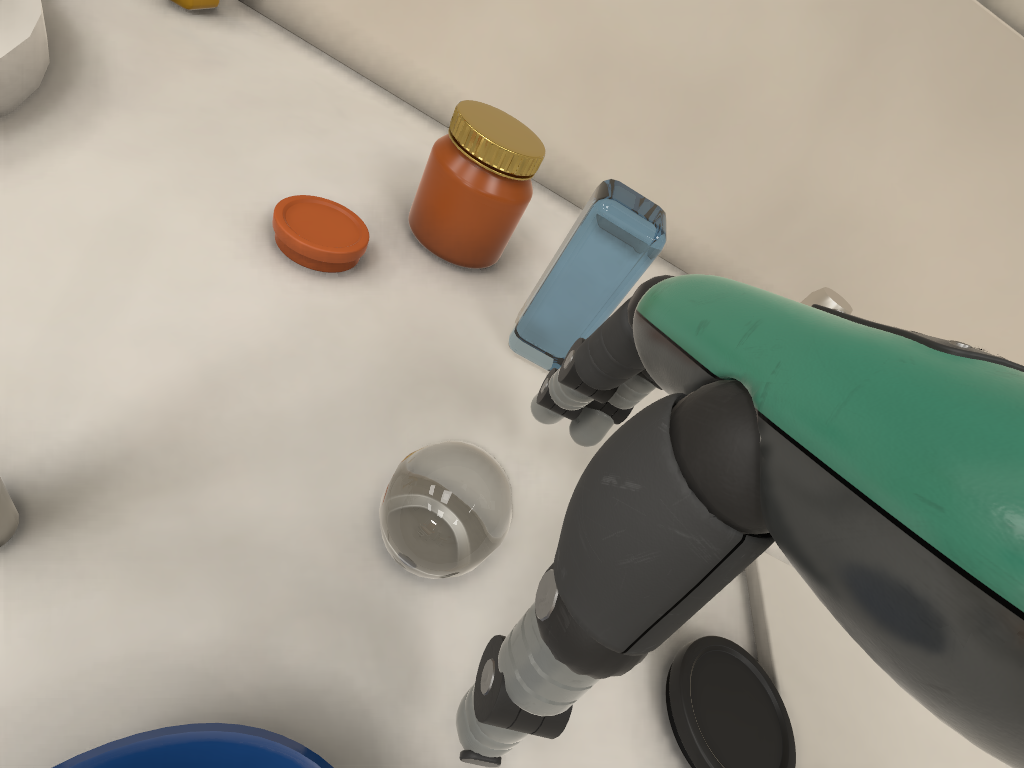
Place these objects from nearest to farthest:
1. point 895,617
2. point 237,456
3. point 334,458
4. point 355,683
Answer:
point 895,617 < point 355,683 < point 237,456 < point 334,458

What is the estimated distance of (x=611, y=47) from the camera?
48.6 centimetres

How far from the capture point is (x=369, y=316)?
319 mm

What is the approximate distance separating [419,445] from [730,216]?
18.58 inches

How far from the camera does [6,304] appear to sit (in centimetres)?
22.1

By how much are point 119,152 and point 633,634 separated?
39.8 cm

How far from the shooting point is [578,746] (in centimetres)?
21.1

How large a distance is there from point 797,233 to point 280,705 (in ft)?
2.044

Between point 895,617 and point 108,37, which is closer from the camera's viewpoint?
point 895,617

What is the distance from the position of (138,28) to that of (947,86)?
0.711 meters

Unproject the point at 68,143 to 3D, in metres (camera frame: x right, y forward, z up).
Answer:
(-0.269, 0.298, 0.146)

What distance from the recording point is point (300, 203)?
13.04 inches

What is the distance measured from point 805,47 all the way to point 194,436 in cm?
57.9

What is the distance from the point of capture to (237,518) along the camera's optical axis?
8.18 inches

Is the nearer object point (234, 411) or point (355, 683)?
point (355, 683)

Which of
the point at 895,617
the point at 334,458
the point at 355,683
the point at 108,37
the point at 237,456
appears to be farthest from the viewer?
the point at 108,37

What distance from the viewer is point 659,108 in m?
0.509

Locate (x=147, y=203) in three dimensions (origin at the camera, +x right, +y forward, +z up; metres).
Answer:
(-0.219, 0.296, 0.109)

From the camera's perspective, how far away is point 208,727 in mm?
128

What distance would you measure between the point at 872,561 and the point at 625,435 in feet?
0.157

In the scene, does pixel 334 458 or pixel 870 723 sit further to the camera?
pixel 870 723

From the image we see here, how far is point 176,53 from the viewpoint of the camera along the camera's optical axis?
41.4 cm

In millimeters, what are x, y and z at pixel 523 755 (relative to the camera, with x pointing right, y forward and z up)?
(5, 199, -151)
